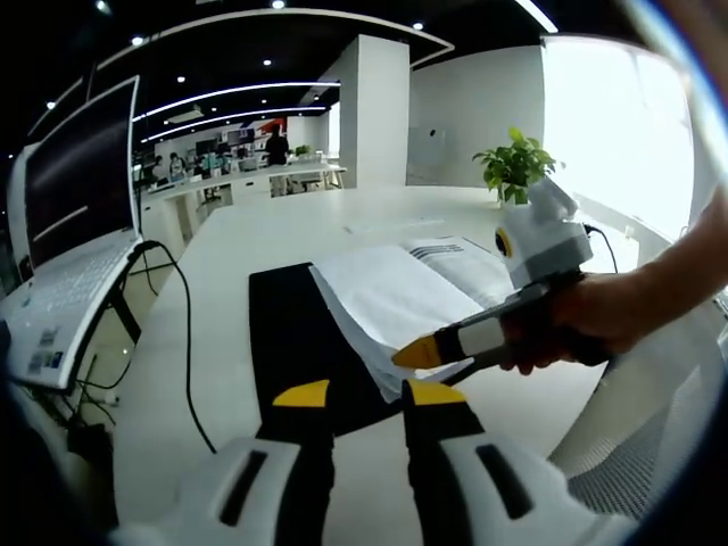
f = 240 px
Estimate the distance from the camera to point [175, 303]. Use m. Format: JSON
Answer:
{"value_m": 0.316}
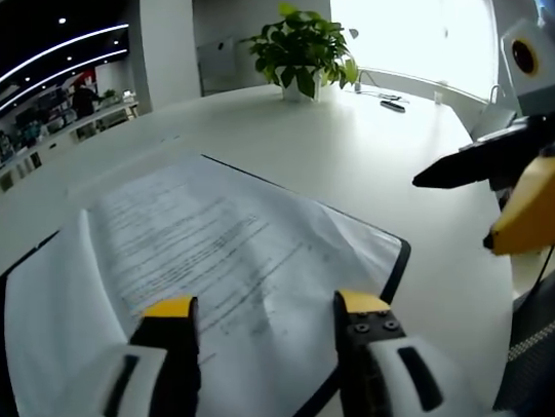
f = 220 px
Estimate the distance from the camera to point [247, 182]. Use m. Format: JSON
Answer:
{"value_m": 0.237}
